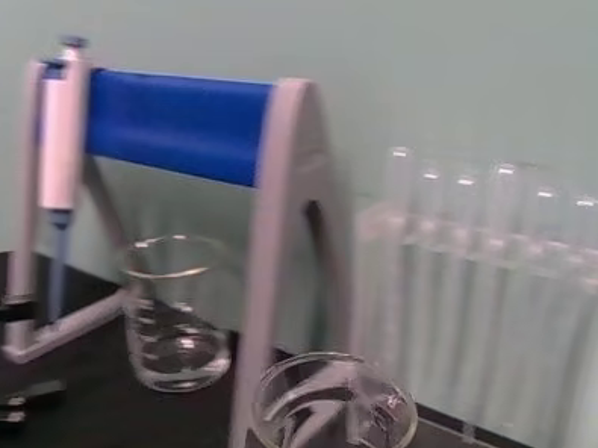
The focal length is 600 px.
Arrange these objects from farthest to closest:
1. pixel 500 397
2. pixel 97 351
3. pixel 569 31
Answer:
pixel 97 351, pixel 500 397, pixel 569 31

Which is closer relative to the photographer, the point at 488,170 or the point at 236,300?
the point at 488,170

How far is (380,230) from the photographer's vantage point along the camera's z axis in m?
0.405

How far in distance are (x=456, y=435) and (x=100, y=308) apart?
391 mm

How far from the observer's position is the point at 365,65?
1.454 feet

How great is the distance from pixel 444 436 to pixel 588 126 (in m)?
0.252

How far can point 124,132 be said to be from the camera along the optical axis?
0.470 m

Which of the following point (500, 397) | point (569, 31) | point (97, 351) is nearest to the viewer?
point (569, 31)

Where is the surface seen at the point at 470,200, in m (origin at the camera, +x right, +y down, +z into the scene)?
(0.105, -0.014, 0.367)

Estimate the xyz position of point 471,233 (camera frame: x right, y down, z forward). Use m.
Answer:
(0.109, 0.006, 0.375)

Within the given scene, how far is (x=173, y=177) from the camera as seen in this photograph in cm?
61.0

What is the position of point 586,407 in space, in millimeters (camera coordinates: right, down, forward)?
(206, 132, 416)

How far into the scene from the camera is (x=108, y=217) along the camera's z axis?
624 millimetres

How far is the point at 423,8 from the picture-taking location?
1.329 ft

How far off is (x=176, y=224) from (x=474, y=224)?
0.351 meters

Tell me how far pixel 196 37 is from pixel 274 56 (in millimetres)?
87

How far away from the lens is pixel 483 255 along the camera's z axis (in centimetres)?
36.8

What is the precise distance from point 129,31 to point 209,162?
231 mm

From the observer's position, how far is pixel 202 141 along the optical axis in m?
0.425

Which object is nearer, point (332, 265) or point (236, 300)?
point (332, 265)

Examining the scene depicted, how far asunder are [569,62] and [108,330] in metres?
0.491

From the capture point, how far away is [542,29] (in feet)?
1.195

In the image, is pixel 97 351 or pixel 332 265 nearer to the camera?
pixel 332 265
